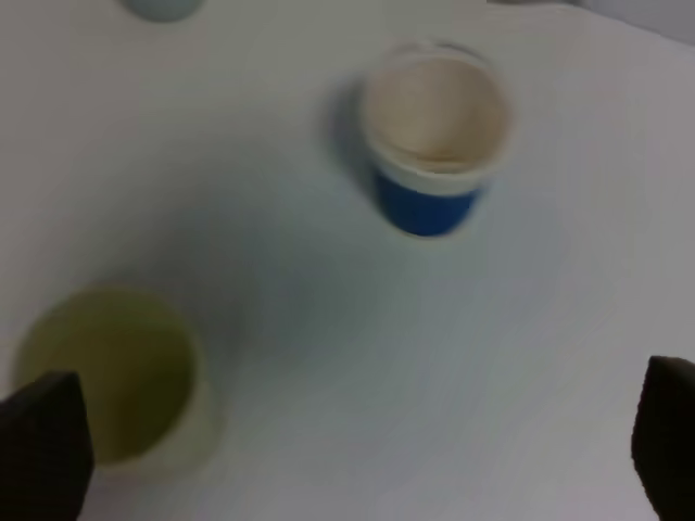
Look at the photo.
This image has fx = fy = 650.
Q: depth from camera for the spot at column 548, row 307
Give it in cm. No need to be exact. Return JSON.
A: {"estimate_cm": 40}
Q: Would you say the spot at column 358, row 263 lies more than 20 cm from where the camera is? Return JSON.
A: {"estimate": true}
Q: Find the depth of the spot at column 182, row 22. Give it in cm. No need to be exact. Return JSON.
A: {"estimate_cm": 51}
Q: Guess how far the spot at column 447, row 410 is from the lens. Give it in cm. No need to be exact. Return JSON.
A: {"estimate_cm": 37}
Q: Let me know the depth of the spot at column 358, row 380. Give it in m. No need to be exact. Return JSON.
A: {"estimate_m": 0.38}
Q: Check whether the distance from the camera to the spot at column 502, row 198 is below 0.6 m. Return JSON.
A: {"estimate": true}
